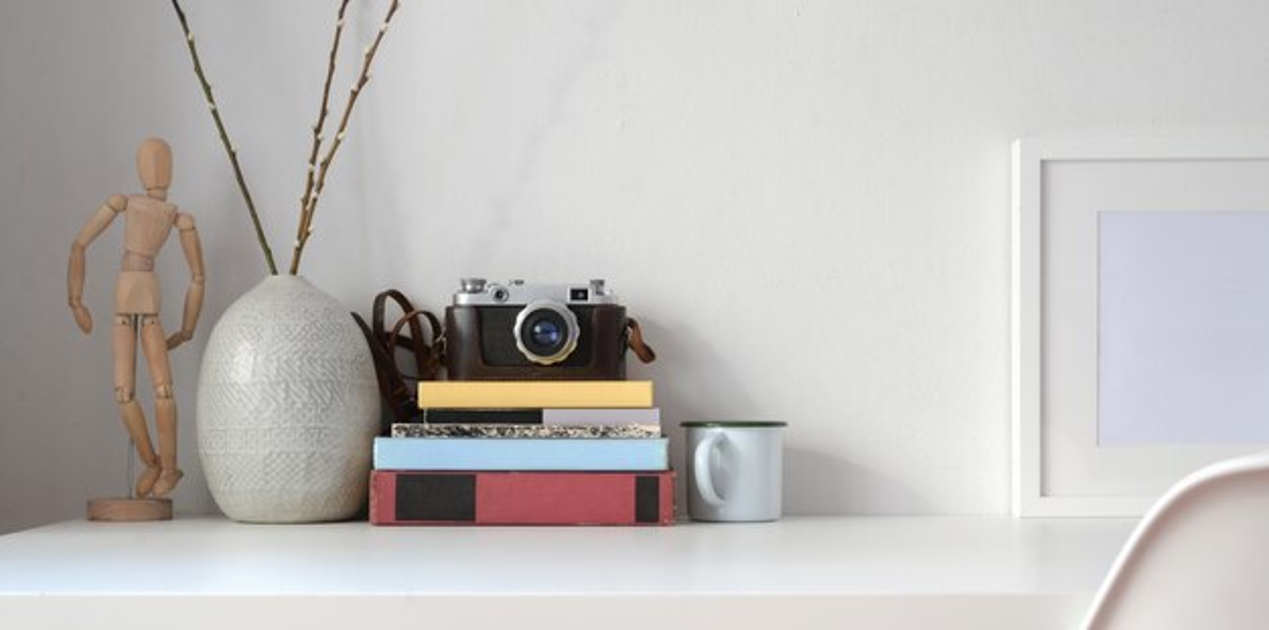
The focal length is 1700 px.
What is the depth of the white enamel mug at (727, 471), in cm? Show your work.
Opposite edges: (686, 471), (783, 471)
Physical size ≈ 8.5 cm
Apparent size = 783 - 686 = 97 px
Depth = focal length × physical size / apparent size = 1700 × 8.5 / 97 = 149.0 cm
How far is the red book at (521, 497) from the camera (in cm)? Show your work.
Opposite edges: (368, 497), (674, 497)
Physical size ≈ 25.7 cm
Apparent size = 674 - 368 = 306 px
Depth = focal length × physical size / apparent size = 1700 × 25.7 / 306 = 142.8 cm
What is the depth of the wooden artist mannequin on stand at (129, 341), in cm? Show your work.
Opposite edges: (146, 137), (144, 520)
Physical size ≈ 34.5 cm
Apparent size = √((146 - 144)² + (520 - 137)²) = 383 px
Depth = focal length × physical size / apparent size = 1700 × 34.5 / 383 = 153.1 cm
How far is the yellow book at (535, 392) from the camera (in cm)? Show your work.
Opposite edges: (415, 394), (655, 394)
Physical size ≈ 20.6 cm
Apparent size = 655 - 415 = 240 px
Depth = focal length × physical size / apparent size = 1700 × 20.6 / 240 = 145.9 cm
